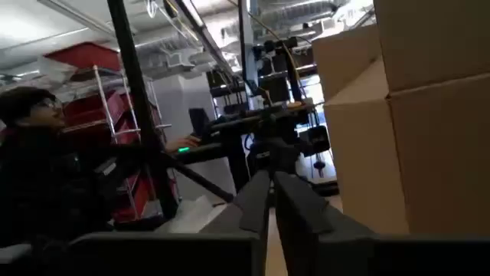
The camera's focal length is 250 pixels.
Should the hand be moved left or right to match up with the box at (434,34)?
right
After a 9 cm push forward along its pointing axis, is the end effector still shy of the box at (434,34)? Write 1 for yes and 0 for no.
1
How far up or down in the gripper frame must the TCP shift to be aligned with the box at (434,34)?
up: 6.5 cm
